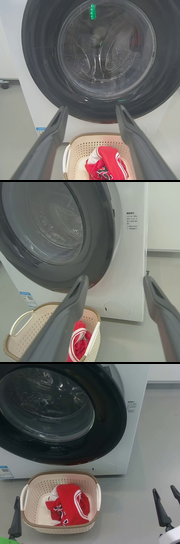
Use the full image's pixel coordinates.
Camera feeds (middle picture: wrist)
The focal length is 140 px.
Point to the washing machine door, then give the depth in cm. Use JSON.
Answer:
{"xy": [101, 235], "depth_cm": 30.4}

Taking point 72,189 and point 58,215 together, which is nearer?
point 72,189

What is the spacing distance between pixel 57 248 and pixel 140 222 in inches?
11.86

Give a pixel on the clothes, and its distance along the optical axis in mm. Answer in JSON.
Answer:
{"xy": [79, 341], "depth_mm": 468}

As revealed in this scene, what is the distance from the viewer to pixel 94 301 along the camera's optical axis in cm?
53.9

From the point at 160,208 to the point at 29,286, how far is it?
2.571 feet

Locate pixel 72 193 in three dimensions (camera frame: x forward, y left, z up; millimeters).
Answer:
(298, 37, 166)

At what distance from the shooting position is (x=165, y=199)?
0.705 meters

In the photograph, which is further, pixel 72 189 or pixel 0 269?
pixel 0 269

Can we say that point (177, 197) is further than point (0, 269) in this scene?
No

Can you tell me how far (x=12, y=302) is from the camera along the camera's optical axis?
2.712ft

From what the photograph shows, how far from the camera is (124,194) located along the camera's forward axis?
0.299 metres

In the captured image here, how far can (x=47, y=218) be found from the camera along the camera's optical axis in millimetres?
455

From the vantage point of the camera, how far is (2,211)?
453 millimetres

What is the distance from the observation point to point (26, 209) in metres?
0.458

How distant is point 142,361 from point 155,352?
0.054 m

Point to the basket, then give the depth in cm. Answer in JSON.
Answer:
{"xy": [41, 318], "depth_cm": 56.3}

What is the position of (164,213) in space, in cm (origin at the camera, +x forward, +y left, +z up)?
(74.9, -42.9, 33.9)

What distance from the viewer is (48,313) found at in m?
0.570

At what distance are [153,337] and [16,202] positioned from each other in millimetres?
643
